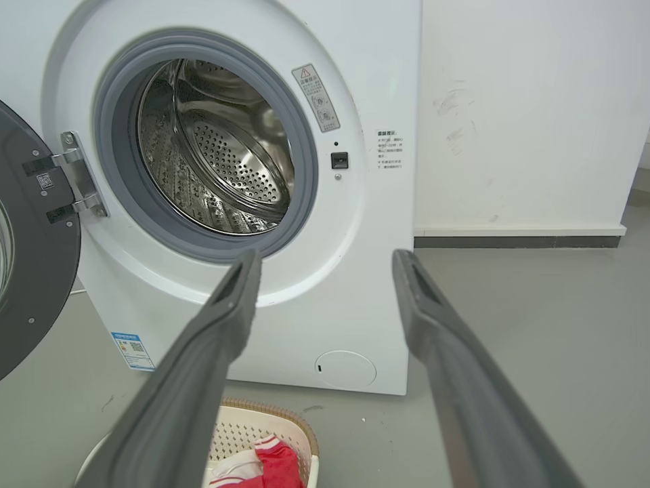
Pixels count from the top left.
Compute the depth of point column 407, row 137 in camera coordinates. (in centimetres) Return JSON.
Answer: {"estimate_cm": 39.8}
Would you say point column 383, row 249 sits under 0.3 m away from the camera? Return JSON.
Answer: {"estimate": false}
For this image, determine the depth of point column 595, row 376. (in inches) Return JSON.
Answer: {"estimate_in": 26.2}
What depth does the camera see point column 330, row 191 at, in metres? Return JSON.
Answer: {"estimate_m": 0.468}
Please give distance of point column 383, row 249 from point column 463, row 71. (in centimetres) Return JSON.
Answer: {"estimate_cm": 64.6}
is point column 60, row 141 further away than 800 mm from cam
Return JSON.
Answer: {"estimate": false}
